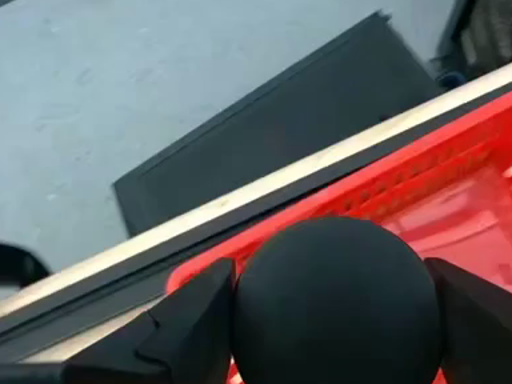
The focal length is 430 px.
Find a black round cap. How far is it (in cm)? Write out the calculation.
Pixel: (336, 351)
Opposite edges: (233, 327), (439, 322)
Span in pixels = √((439 − 233)² + (327 − 322)²) = 206 px
Actual span ≈ 4.3 cm
Depth = focal length × actual span / span in pixels = 430 × 4.3 / 206 = 9.0 cm
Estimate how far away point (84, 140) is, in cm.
113.6
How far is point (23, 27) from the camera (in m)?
1.233
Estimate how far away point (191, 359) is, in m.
0.070
